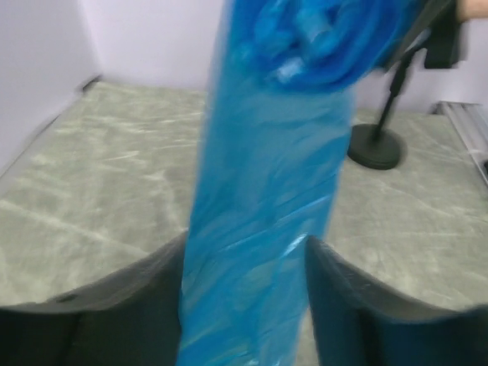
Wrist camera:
With 20 centimeters more along my pointing direction, would I still be short of the beige handle @ x=467, y=12? Yes or no?

yes

What is the lateral distance, with direction, from the gripper tips to the beige handle @ x=467, y=12? Tell me briefly.

About 23.5 centimeters to the right, I think.

